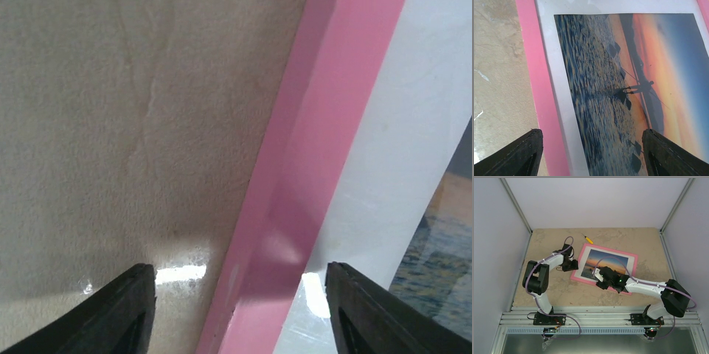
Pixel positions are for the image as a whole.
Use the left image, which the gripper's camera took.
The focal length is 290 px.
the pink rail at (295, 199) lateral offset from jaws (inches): right: 0.6
